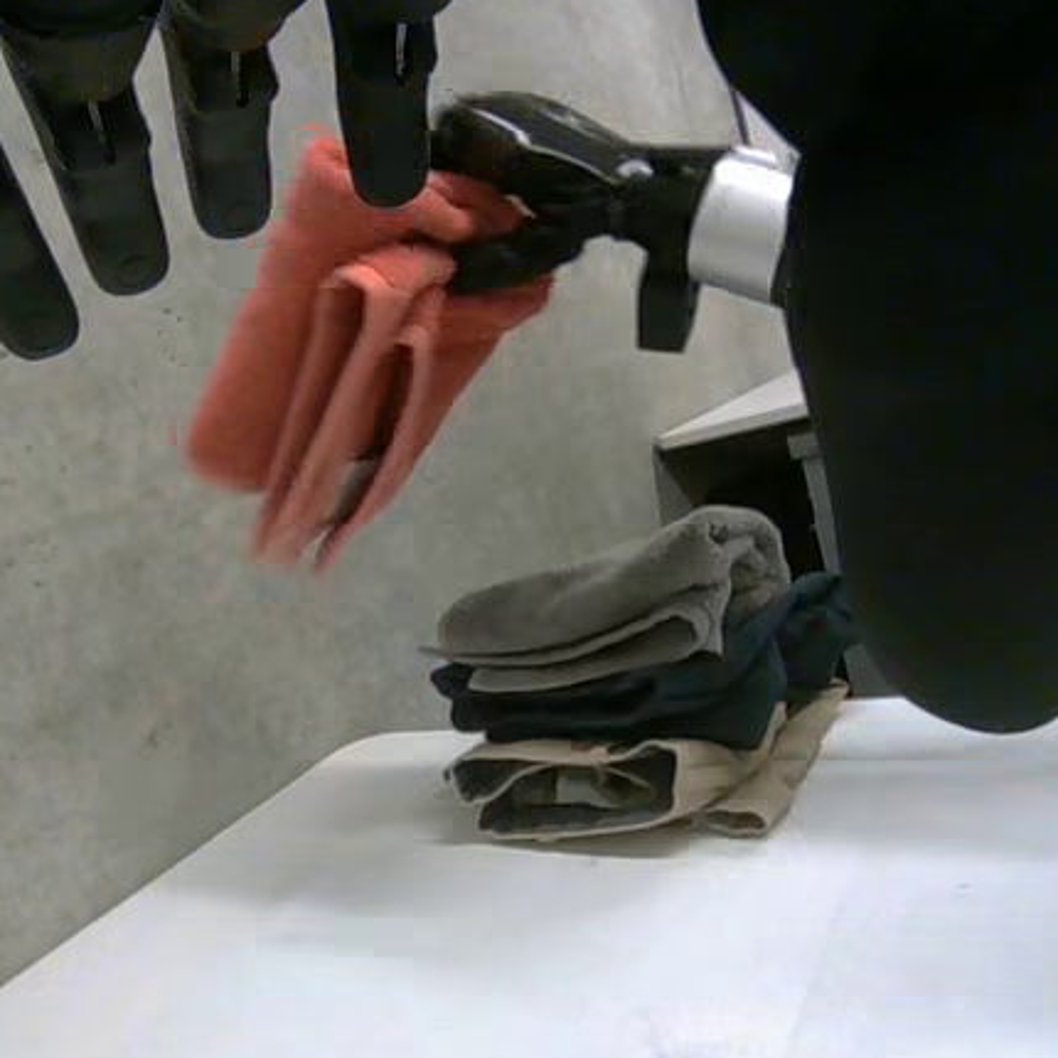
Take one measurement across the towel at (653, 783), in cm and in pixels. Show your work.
True span ≈ 22.4 cm
Endpoints: (479, 813), (814, 757)
Span in pixels = √((814 − 479)² + (813 − 757)²) = 340 px
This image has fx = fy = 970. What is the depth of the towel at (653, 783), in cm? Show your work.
Distance = focal length × true span ÷ span in pixels = 970 × 22.4 ÷ 340 = 63.9 cm
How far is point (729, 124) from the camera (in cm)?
250.6
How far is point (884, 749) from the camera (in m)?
0.633
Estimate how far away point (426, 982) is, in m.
0.524
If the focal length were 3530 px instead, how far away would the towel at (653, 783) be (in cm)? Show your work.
Distance = focal length × true span ÷ span in pixels = 3530 × 22.4 ÷ 340 = 232.6 cm
